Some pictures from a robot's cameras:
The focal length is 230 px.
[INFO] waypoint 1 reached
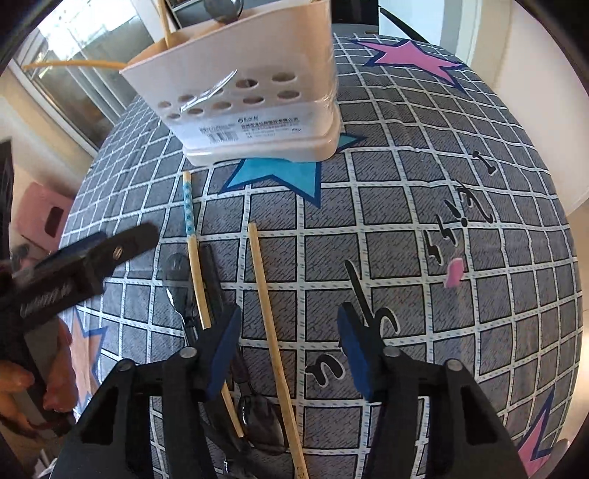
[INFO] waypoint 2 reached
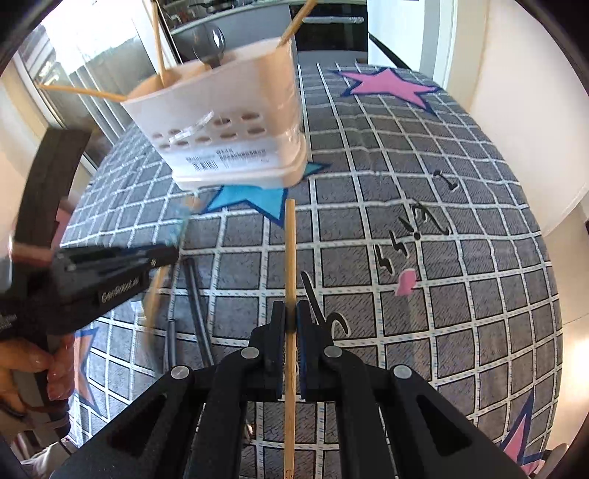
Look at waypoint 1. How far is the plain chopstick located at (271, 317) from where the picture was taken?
approximately 14.4 cm

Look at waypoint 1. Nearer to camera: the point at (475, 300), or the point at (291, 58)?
the point at (291, 58)

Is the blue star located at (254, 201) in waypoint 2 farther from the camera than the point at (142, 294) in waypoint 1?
yes

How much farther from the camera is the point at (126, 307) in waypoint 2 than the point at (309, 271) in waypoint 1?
3.4 cm

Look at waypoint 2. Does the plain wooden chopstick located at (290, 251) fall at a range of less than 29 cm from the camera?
yes

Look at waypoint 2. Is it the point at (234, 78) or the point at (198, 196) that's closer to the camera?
the point at (234, 78)

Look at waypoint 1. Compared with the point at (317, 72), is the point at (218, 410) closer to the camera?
no

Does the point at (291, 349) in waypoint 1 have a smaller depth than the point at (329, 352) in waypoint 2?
no

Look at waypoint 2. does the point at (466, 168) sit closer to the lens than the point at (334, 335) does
no

